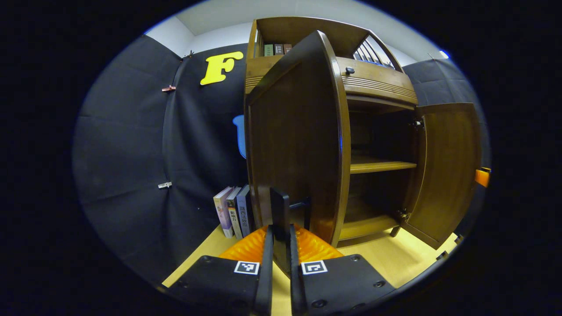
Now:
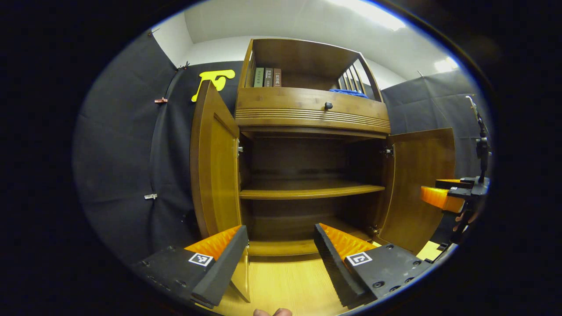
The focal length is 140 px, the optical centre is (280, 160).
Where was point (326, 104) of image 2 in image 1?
[347, 69]
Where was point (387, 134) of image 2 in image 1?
[415, 105]
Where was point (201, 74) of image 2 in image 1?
[207, 59]
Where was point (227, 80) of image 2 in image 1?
[236, 61]
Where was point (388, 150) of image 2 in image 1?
[417, 122]
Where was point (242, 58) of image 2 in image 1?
[247, 40]
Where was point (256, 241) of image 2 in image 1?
hidden
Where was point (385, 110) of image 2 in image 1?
[409, 81]
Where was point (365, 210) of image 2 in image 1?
[393, 191]
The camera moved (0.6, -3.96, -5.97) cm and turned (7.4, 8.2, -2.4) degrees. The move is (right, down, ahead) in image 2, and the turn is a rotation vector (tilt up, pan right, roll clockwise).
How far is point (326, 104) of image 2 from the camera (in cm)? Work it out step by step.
Same point in image 1: (347, 69)
Lens distortion: too large to triangulate
Depth ≈ 38.5 cm
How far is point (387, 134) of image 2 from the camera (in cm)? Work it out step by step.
Same point in image 1: (415, 105)
Lens distortion: too large to triangulate
Depth ≈ 41.6 cm
